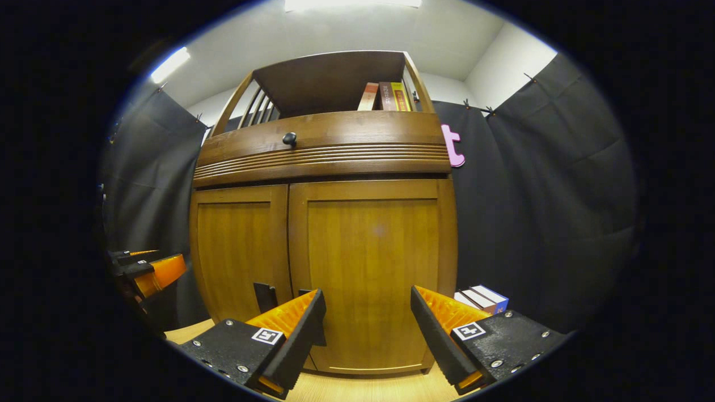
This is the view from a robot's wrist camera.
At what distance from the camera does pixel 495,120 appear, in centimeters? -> 91.6
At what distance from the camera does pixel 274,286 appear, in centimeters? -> 28.4
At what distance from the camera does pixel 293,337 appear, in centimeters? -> 6.8
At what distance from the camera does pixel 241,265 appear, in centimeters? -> 29.4
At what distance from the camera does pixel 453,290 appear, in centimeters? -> 24.7
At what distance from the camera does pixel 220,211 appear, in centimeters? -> 31.5
